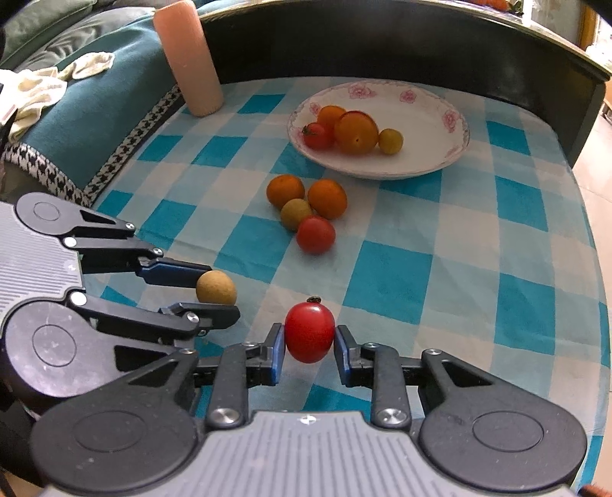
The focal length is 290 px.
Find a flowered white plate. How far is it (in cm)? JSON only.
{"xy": [434, 130], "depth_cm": 25.9}
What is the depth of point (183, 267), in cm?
17.4
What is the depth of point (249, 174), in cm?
28.3
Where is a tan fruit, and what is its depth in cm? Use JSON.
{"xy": [215, 287], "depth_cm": 17.9}
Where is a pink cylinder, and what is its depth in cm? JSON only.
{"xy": [192, 75], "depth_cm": 30.7}
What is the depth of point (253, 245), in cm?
23.6
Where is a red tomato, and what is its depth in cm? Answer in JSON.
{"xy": [315, 237], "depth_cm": 20.7}
